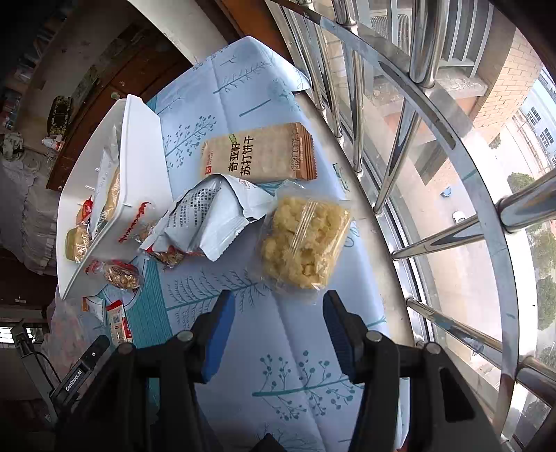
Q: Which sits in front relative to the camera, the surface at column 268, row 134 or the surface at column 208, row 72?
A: The surface at column 268, row 134
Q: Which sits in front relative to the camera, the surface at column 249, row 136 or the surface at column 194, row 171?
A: The surface at column 249, row 136
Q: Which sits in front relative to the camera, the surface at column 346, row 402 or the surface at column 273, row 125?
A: The surface at column 346, row 402
